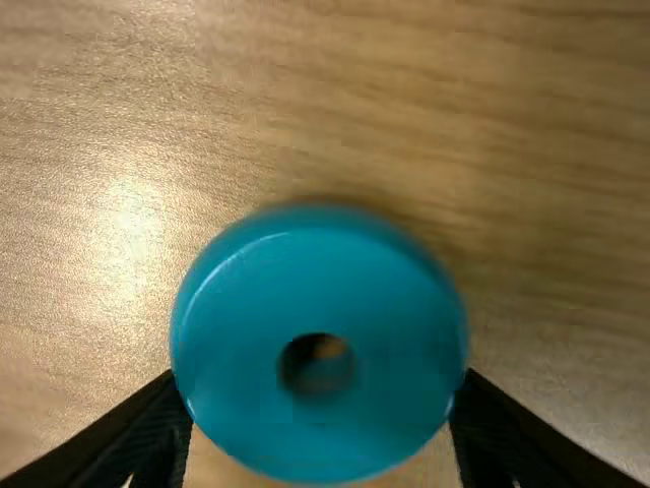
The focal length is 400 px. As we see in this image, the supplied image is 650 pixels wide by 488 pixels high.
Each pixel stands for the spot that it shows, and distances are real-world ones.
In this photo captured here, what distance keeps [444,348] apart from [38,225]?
94 millimetres

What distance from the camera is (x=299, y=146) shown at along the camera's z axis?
86 millimetres

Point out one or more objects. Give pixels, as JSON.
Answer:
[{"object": "light blue ring", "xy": [243, 305]}]

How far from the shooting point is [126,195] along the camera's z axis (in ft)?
0.293

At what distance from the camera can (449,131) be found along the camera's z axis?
84mm

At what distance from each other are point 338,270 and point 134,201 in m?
0.051

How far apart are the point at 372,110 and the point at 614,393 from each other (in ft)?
0.306

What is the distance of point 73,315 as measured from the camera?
3.81 inches

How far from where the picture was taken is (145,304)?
0.096 metres

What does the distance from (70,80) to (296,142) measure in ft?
0.164

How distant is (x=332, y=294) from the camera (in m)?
0.073

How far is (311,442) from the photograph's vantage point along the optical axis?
8.1 cm

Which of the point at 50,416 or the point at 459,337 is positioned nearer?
the point at 459,337

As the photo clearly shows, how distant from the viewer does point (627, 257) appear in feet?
0.296

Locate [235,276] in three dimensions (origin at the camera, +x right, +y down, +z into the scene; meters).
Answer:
(-0.015, 0.006, 0.073)

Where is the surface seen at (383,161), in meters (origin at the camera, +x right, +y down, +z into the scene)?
(0.014, -0.018, 0.086)

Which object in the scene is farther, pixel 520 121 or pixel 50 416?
pixel 50 416

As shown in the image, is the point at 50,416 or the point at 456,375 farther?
the point at 50,416
